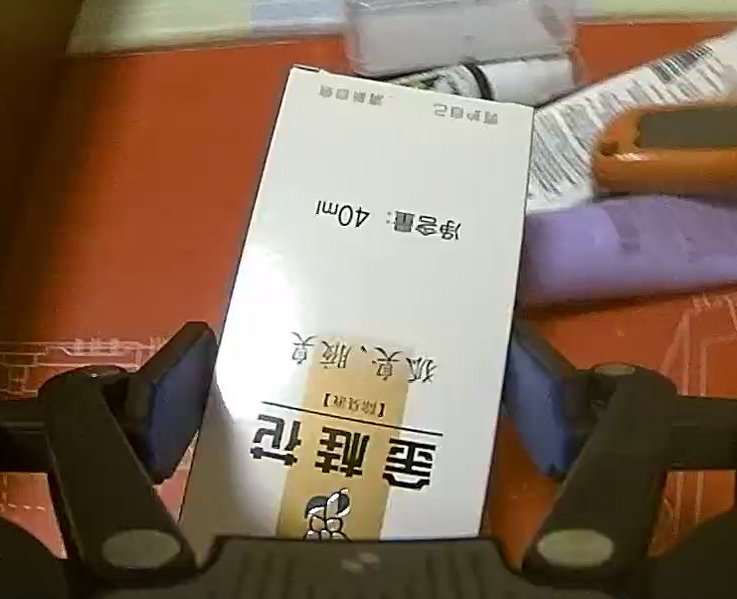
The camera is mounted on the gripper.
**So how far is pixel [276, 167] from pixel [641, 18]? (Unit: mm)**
Just about 215 millimeters.

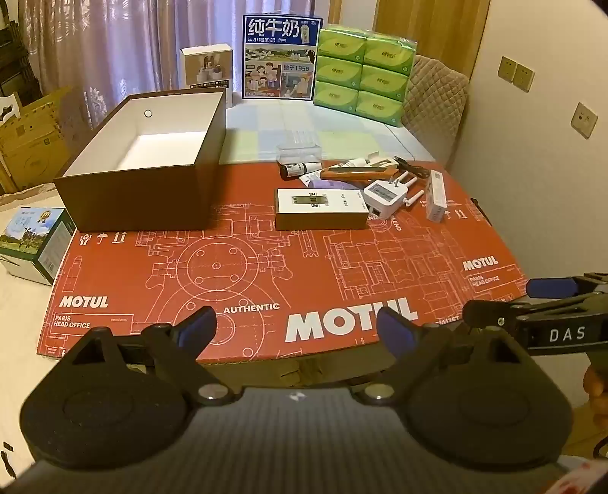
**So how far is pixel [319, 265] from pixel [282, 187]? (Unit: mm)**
Just about 189 millimeters.

